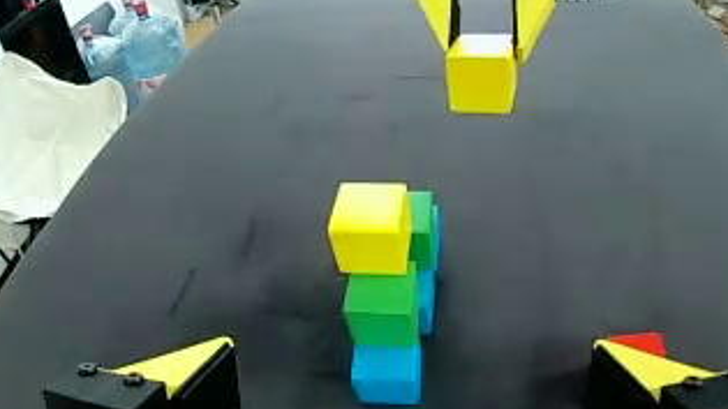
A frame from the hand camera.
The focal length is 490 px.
For my lab report, what is the width of the green cube at (380, 308)?
Answer:
31 mm
From this vantage point, how far off is the green cube at (380, 308)?
Answer:
206 mm
Depth reading at the yellow cube at (370, 211)?
Answer:
210 mm
Camera-to-blue cube at (384, 373) range?
Answer:
210 mm
